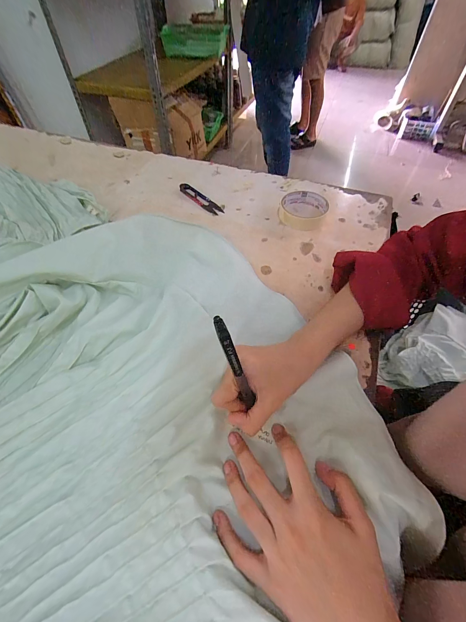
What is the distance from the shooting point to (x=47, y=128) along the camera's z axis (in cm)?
175.9

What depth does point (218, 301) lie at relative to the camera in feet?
1.156

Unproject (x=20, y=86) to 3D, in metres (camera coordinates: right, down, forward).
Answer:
(-1.190, -1.257, 1.534)

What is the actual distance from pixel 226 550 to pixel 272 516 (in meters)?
0.044

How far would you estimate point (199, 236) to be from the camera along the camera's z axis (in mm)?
383

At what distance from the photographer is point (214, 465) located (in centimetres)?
25.6

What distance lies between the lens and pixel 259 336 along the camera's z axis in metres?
0.344

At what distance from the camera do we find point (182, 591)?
0.200 meters

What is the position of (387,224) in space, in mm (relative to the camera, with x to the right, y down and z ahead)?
(270, -151, 478)

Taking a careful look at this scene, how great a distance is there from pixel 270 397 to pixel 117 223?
0.980 ft

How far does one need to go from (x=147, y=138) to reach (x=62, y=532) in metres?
1.728

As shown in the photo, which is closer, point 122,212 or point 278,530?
point 278,530

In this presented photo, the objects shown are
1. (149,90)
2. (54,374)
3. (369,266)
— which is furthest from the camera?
(149,90)

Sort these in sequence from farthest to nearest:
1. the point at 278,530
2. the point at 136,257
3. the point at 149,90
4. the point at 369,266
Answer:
the point at 149,90, the point at 136,257, the point at 369,266, the point at 278,530

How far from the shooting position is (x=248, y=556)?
0.214 metres

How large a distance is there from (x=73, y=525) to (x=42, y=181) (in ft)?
2.115

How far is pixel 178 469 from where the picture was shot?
246 mm

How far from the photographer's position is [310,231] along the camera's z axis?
0.469 meters

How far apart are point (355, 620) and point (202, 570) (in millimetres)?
106

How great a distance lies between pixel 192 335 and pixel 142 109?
1.491 meters

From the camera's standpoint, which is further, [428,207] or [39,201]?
[428,207]

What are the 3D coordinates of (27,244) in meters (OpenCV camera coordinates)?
(-0.260, -0.084, 0.347)

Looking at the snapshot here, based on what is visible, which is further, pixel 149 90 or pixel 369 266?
pixel 149 90
